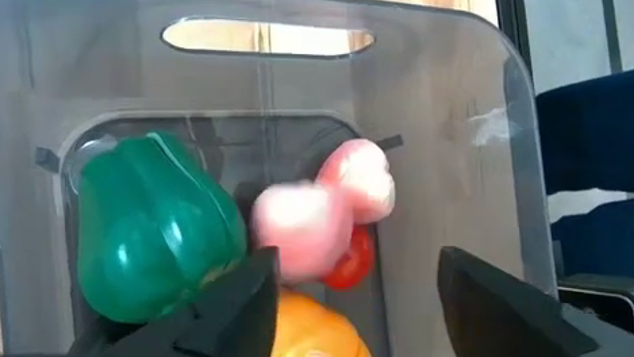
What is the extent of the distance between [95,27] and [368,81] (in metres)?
0.123

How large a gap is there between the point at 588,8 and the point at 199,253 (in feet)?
6.654

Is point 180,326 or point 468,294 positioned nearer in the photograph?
point 180,326

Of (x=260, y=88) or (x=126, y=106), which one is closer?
(x=126, y=106)

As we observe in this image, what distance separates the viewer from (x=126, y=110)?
0.534 feet

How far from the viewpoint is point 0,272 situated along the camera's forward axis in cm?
9.5

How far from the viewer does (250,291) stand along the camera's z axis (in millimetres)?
78

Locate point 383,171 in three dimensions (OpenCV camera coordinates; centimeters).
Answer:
(2.5, -0.3, 16.5)

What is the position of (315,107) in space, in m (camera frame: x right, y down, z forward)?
(0.000, -0.031, 0.191)

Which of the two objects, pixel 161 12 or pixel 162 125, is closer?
pixel 161 12

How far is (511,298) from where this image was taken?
7.5 cm

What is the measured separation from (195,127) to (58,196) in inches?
2.08

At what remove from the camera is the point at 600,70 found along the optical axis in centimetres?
167.0

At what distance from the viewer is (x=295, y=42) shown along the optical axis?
192 mm

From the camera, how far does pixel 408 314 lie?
0.627 ft

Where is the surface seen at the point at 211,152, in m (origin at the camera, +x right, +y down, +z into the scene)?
(-0.041, -0.010, 0.172)

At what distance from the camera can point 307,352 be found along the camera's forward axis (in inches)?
5.59

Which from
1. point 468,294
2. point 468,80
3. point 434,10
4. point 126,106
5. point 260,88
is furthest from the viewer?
point 260,88

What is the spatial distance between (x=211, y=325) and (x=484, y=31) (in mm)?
106

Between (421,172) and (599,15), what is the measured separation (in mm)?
1982

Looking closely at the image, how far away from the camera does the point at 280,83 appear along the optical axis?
7.36 inches

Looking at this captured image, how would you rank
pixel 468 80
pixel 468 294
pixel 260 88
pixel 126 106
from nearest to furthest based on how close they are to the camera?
pixel 468 294 < pixel 468 80 < pixel 126 106 < pixel 260 88

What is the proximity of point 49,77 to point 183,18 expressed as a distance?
0.111 feet
